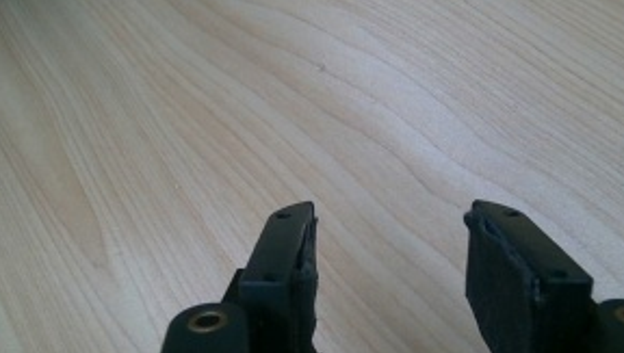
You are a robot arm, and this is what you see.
[request] Let me know how far beyond the surface at (466,351) the surface at (345,170) sits along the viewing direction.
(1) 7.1 cm (2) 1.0 cm (3) 1.9 cm (4) 3.7 cm
[reply] (4) 3.7 cm
[request] Let me know how far beyond the surface at (551,200) the surface at (20,22) sits along the viewing direction.
(1) 5.8 cm (2) 10.1 cm (3) 17.6 cm
[reply] (2) 10.1 cm
[request] Estimate the real-world distance between the surface at (536,163) and the surface at (20,22).
(1) 12.1 cm (2) 5.8 cm (3) 52.0 cm (4) 25.1 cm
[reply] (4) 25.1 cm
[request] 30 cm: is the surface at (560,157) farther than that from the camera?
(1) Yes (2) No
[reply] (2) No
